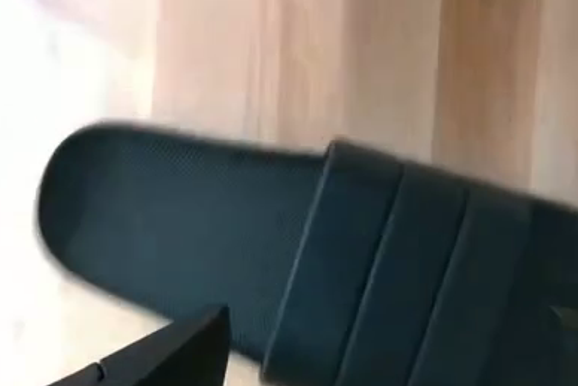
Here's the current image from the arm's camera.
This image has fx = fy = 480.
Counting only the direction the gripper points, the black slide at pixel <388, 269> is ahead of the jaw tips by 77 millimetres.
